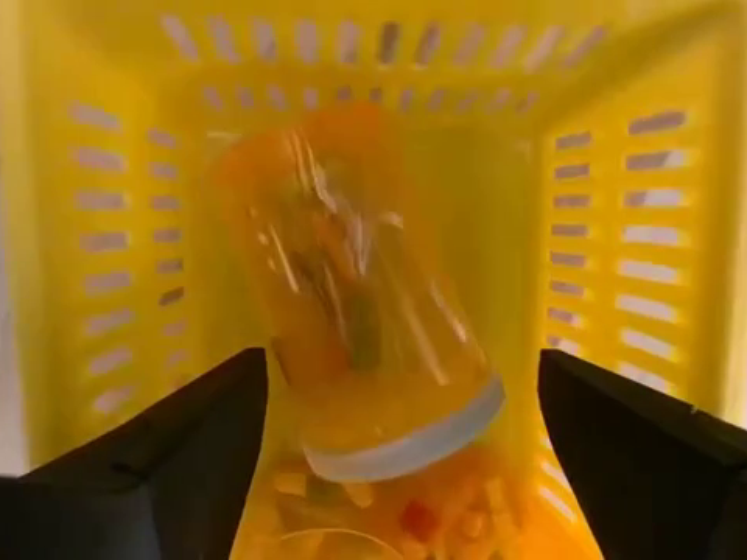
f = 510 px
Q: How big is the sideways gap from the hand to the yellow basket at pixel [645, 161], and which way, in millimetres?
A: right 44 millimetres
